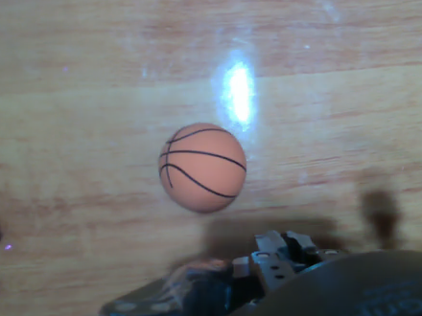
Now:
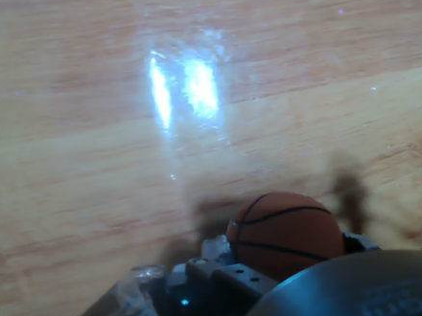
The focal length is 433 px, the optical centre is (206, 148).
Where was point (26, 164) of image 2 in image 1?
[106, 110]
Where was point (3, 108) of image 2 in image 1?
[90, 48]
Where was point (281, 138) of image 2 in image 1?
[388, 116]
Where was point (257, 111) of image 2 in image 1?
[364, 82]
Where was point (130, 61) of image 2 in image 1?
[231, 13]
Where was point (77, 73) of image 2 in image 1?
[172, 19]
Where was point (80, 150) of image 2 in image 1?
[164, 103]
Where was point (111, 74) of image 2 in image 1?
[208, 24]
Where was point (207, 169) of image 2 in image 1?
[300, 140]
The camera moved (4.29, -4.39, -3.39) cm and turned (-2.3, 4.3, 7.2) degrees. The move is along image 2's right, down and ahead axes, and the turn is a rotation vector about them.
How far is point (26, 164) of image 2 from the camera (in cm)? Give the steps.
Match in image 1: (106, 110)
Lens distortion: small
Corrected for the turn = (106, 110) rotated by (2.3, -4.3, -7.2) degrees = (66, 107)
Shift in y = 107 - 164 = -57 px
Pixels from centre = 107 - 148 = -41 px
Depth = (focal length * move down - pixels from centre * move ahead) / shift = (433 * (-4.39) - (-41) * (-3.39)) / (-57) = (-1900.87 - 138.99) / (-57) = -2039.86 / (-57) = 35.8 cm
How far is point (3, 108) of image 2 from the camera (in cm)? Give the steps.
Match in image 1: (90, 48)
Lens distortion: small
Corrected for the turn = (90, 48) rotated by (2.3, -4.3, -7.2) degrees = (40, 45)
Shift in y = 45 - 108 = -63 px
Pixels from centre = 45 - 148 = -103 px
Depth = (focal length * move down - pixels from centre * move ahead) / shift = (433 * (-4.39) - (-103) * (-3.39)) / (-63) = (-1900.87 - 349.17) / (-63) = -2250.04 / (-63) = 35.7 cm
